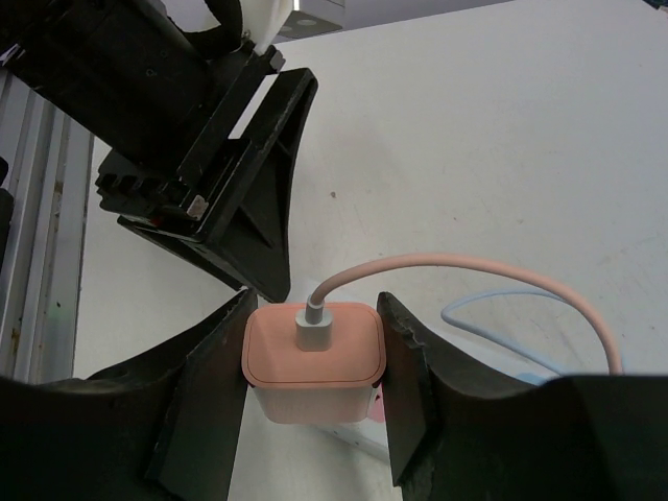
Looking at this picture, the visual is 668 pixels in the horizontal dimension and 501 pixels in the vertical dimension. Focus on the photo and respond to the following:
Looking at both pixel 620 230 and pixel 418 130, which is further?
pixel 418 130

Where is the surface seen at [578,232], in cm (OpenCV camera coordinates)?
(19.1, -1.9, 31.7)

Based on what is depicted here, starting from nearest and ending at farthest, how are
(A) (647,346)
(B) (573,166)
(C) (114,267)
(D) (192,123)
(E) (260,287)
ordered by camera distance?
(D) (192,123) < (E) (260,287) < (A) (647,346) < (C) (114,267) < (B) (573,166)

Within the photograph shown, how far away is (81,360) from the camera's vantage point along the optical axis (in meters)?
0.275

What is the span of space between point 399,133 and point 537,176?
12.9 centimetres

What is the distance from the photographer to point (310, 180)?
1.178ft

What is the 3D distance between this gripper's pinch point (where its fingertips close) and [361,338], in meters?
0.030

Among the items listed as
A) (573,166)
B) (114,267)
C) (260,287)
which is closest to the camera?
(260,287)

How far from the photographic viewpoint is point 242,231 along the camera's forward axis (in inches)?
7.80

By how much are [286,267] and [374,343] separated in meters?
0.114

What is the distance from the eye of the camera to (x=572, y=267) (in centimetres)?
30.0

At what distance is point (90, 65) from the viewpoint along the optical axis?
5.53 inches

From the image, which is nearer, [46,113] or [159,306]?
[159,306]

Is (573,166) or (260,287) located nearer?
(260,287)

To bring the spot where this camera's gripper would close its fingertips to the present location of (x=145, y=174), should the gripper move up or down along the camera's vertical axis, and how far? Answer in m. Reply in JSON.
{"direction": "up", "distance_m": 0.051}

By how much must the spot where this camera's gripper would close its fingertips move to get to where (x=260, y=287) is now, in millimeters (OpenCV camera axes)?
(-32, 0, 66)

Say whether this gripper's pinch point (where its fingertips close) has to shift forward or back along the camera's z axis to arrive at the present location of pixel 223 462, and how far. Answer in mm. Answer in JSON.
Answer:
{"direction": "back", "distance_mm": 45}

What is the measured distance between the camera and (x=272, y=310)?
0.424ft

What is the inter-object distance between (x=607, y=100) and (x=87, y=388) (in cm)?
49.5

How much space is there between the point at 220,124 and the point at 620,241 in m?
0.306

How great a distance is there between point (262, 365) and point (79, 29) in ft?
0.410

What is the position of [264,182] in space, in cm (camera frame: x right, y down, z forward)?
(-3.5, -3.7, 20.3)

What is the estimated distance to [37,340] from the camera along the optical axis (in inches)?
11.55

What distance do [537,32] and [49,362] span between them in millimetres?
587

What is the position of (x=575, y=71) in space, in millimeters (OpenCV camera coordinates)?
(258, -198, 433)

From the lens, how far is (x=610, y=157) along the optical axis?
0.361 meters

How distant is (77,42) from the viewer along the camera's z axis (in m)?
0.135
